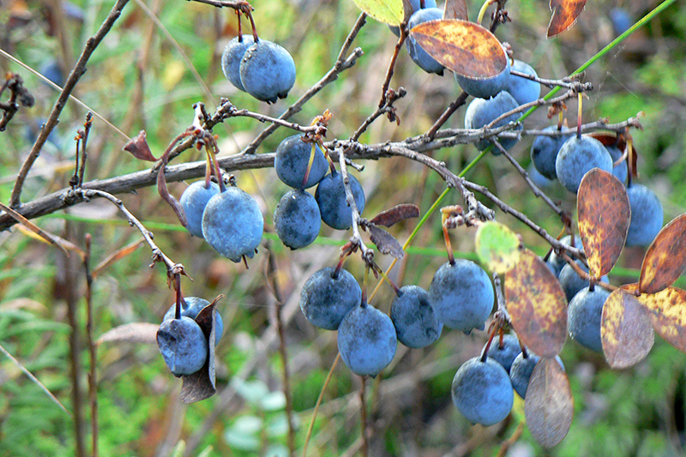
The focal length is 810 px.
(1) Need to know how long the leaf at pixel (536, 305) is before moving on.
Solution: The length of the leaf at pixel (536, 305) is about 1.6 cm.
(2) From the camera, how far is the leaf at pixel (536, 305)?
Solution: In camera coordinates, the leaf at pixel (536, 305) has a depth of 12.2 cm.
(3) I'm about to grab the blueberry at pixel (233, 224). How wide is it?
Solution: The span of the blueberry at pixel (233, 224) from edge to edge is 1.1 cm.
(4) How much is the width of the leaf at pixel (536, 305)?
Solution: For the leaf at pixel (536, 305), the width is 0.9 cm.
